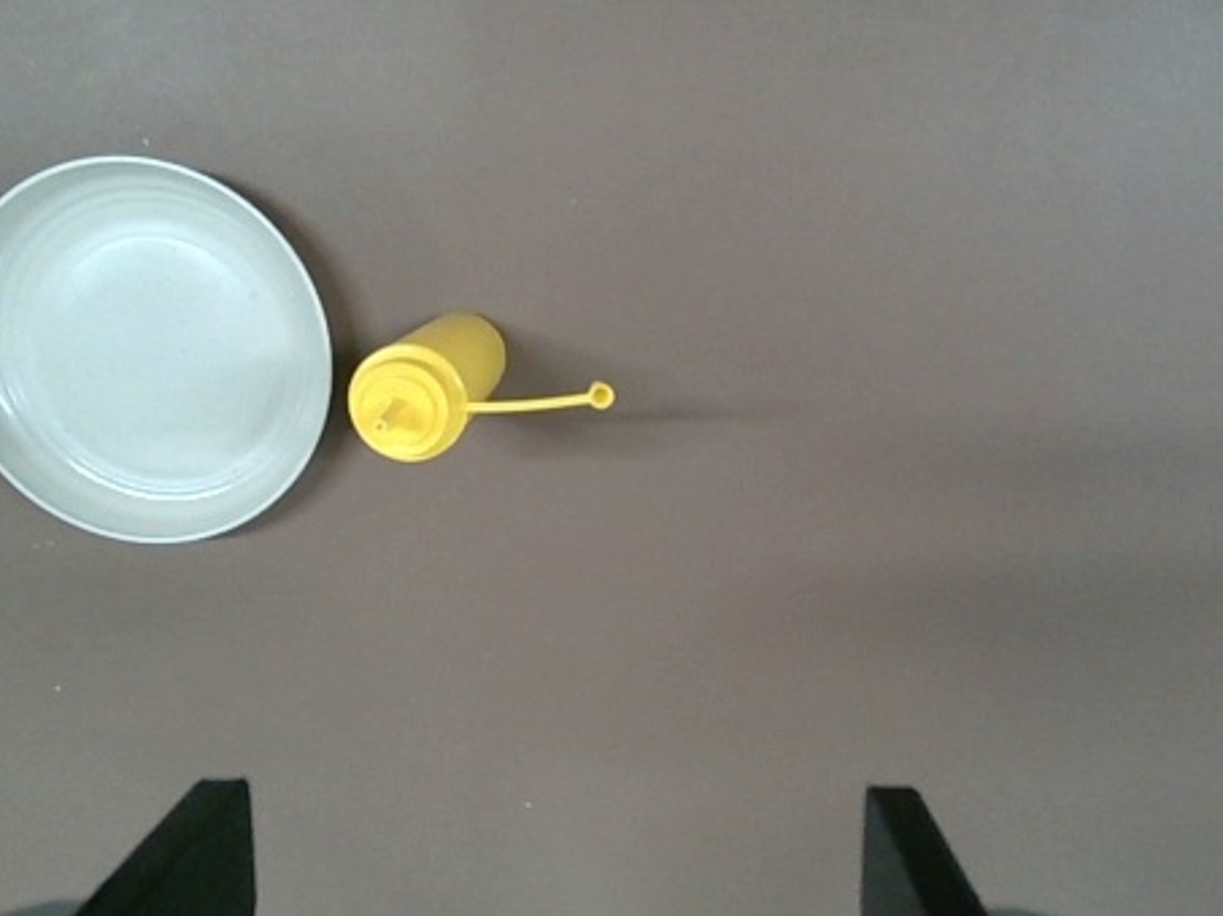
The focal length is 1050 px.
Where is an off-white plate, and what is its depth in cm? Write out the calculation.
Pixel: (133, 317)
Endpoints: (137, 158), (137, 541)
Size in pixels = 541 − 158 = 383 px
Physical size ≈ 19.9 cm
Distance = focal length × physical size ÷ size in pixels = 1050 × 19.9 ÷ 383 = 54.6 cm
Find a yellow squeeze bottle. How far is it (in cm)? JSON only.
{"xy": [422, 385], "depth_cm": 40.3}
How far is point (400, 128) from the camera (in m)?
0.526
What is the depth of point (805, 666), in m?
0.588
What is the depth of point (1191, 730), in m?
0.597
